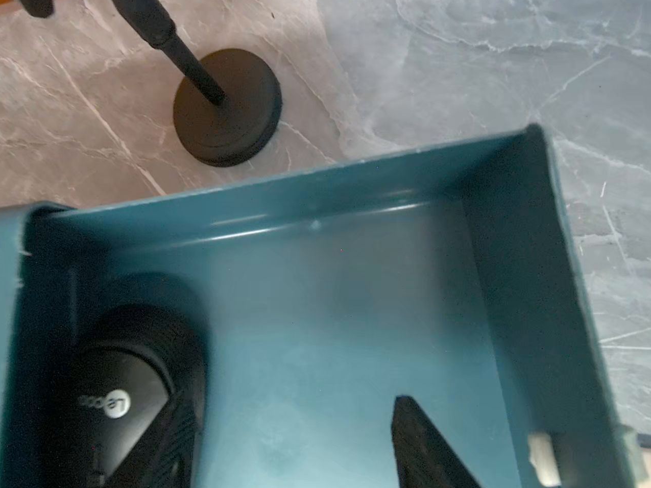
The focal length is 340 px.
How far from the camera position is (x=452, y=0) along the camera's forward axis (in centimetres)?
31.9

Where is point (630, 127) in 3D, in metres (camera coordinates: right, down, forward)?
(0.239, -0.087, 0.281)

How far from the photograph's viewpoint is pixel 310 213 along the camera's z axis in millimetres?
162

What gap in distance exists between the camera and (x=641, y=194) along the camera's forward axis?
0.274 meters

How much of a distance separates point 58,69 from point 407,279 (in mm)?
488

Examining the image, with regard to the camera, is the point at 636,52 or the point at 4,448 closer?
the point at 4,448

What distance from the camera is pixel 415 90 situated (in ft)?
1.034

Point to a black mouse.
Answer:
(122, 376)

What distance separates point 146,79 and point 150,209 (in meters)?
0.334

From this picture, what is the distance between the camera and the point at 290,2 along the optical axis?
351mm

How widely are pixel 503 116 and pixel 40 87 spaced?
0.526 m

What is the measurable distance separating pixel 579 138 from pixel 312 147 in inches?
8.71

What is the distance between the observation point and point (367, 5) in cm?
33.5

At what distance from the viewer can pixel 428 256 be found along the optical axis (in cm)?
17.3

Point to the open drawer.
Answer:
(511,266)

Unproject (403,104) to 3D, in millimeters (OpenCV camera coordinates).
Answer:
(71, -121, 315)

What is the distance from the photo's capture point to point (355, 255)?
0.560 ft

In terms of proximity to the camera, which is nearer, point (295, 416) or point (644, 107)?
point (295, 416)

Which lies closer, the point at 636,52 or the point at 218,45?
the point at 636,52
